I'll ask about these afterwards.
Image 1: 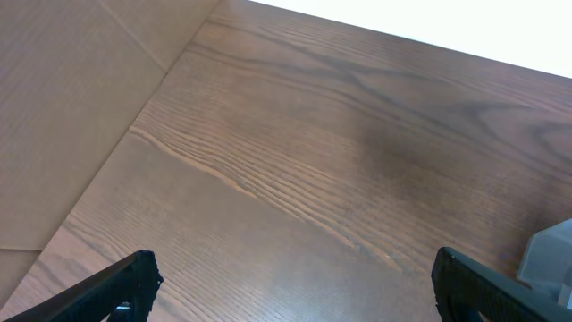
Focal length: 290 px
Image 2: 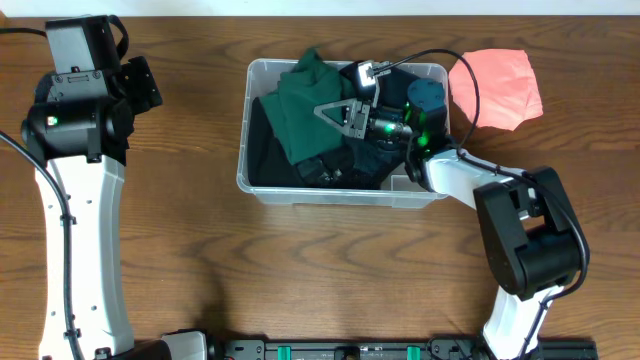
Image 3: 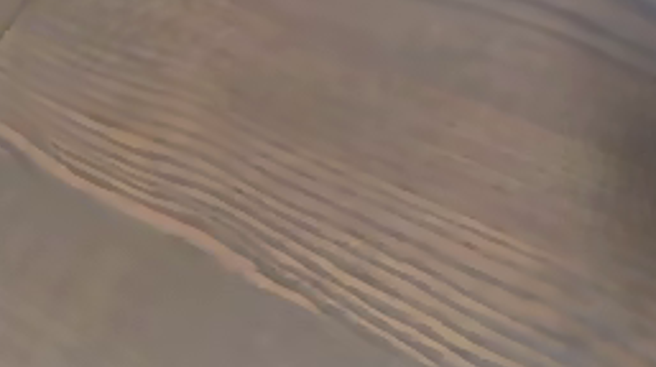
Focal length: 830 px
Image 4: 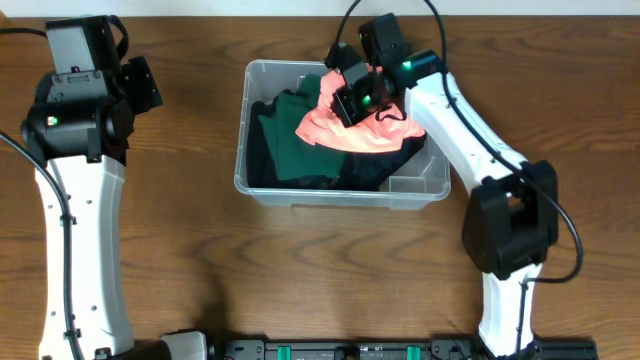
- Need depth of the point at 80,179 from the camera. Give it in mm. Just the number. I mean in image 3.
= 515
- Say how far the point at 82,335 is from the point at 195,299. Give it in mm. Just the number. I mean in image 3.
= 68
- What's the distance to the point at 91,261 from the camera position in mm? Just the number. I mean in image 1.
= 457
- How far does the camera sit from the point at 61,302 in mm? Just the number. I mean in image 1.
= 63
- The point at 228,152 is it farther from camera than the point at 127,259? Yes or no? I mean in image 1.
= yes
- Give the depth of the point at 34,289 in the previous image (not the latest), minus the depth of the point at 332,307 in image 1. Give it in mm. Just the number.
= 126
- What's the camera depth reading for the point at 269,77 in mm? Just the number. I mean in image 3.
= 506
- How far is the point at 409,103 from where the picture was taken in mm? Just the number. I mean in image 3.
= 473
